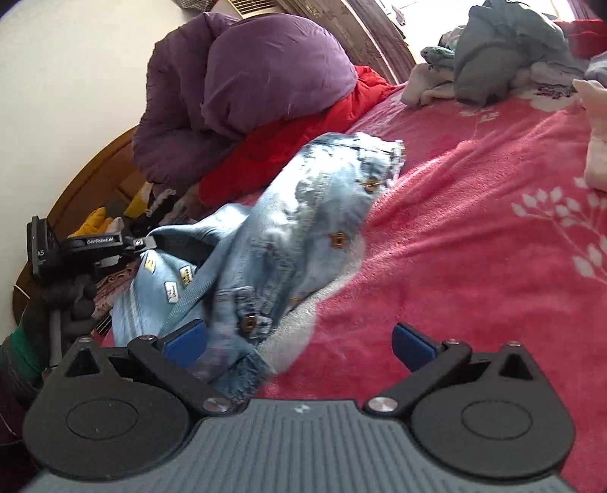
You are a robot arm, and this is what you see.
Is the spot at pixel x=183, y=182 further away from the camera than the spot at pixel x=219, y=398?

Yes

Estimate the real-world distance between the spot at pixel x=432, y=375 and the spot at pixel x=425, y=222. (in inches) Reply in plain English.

The straight-line distance between the spot at pixel x=432, y=375 and the spot at pixel x=425, y=222 is 8.8 inches.

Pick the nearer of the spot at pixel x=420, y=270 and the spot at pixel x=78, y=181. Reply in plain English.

Between the spot at pixel x=420, y=270 and the spot at pixel x=78, y=181, the one closer to the camera is the spot at pixel x=420, y=270.

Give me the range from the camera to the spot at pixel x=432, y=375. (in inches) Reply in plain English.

The spot at pixel x=432, y=375 has a depth from the camera of 2.7 inches.

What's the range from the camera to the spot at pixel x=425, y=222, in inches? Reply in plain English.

The range from the camera to the spot at pixel x=425, y=222 is 10.3 inches.

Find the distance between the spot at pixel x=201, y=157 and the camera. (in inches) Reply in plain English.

The estimated depth of the spot at pixel x=201, y=157 from the camera is 34.2 inches.

